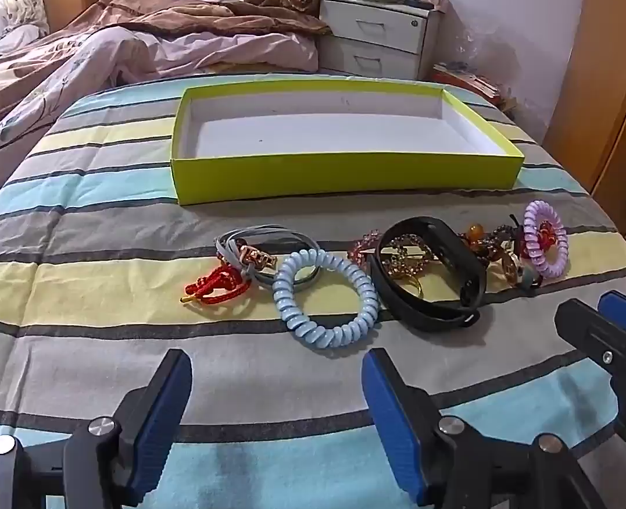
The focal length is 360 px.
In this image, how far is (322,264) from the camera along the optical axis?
0.187m

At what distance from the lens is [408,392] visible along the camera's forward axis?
9.0cm

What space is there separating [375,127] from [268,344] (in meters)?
0.250

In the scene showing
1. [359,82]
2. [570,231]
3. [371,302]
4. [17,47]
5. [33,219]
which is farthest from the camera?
[17,47]

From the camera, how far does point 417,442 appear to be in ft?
0.233

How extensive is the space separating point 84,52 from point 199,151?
1.760 ft

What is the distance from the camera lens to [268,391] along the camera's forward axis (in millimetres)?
141

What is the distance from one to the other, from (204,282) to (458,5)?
1.679 meters

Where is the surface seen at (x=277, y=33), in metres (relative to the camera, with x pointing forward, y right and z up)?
(1.024, -0.102, 0.738)

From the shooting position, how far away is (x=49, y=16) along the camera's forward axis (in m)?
1.573

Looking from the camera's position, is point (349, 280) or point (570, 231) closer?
point (349, 280)

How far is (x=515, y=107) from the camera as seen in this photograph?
1.366 m

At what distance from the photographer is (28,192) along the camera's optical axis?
0.218m

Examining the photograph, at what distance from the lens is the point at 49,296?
0.157 m

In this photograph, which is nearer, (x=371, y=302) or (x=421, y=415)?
(x=421, y=415)

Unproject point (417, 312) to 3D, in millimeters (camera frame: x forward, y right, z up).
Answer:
(165, 50, -27)

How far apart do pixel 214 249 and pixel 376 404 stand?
132 millimetres

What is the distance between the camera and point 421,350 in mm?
162

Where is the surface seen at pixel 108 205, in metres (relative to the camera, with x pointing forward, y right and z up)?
(0.215, -0.140, 0.035)

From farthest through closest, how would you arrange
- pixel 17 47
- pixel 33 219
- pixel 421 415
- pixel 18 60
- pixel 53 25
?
pixel 53 25 → pixel 17 47 → pixel 18 60 → pixel 33 219 → pixel 421 415

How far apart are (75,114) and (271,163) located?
0.303 metres

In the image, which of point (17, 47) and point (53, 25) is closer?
point (17, 47)

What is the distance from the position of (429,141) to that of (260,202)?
0.189m
